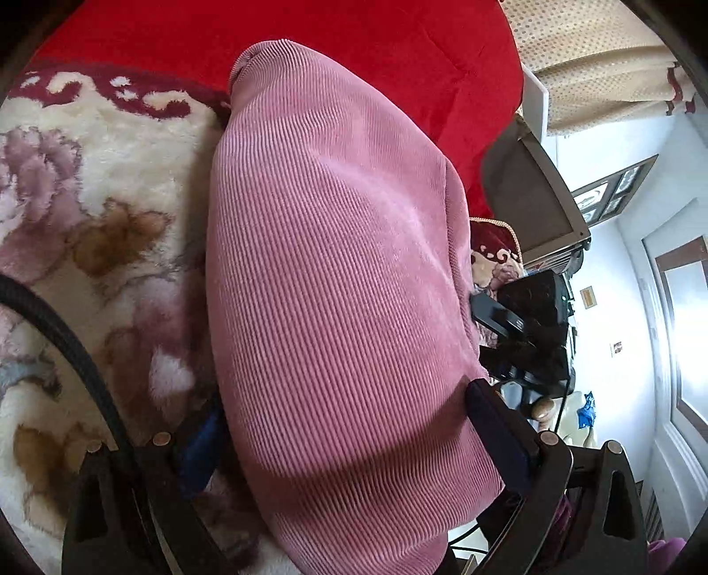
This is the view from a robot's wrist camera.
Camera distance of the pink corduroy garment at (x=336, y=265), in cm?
about 8.5 cm
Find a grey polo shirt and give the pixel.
no grey polo shirt visible
